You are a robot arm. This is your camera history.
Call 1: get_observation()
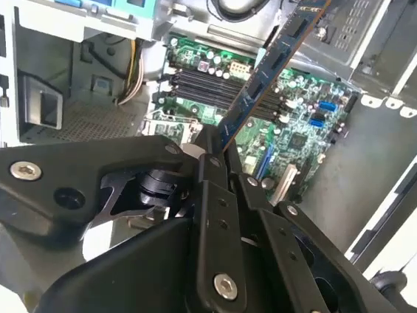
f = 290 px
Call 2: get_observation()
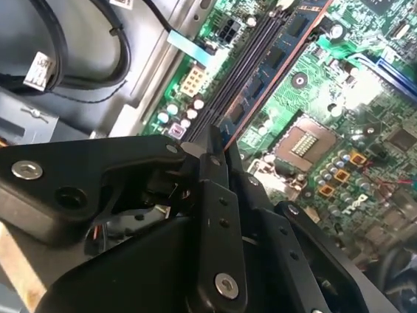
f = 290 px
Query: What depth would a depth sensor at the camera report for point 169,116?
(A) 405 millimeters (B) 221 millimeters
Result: (B) 221 millimeters
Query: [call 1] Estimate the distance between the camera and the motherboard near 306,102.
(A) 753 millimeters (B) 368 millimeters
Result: (B) 368 millimeters
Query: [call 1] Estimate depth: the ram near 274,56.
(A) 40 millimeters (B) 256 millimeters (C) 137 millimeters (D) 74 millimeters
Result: (C) 137 millimeters
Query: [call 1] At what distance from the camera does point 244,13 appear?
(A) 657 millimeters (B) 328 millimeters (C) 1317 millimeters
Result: (B) 328 millimeters
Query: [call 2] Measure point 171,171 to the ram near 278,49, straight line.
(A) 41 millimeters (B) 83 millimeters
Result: (B) 83 millimeters
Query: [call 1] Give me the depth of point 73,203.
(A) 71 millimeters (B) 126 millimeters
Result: (A) 71 millimeters
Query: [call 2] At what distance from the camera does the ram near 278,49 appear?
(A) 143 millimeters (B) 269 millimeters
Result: (A) 143 millimeters
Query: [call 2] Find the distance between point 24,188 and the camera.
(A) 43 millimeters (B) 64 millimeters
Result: (B) 64 millimeters
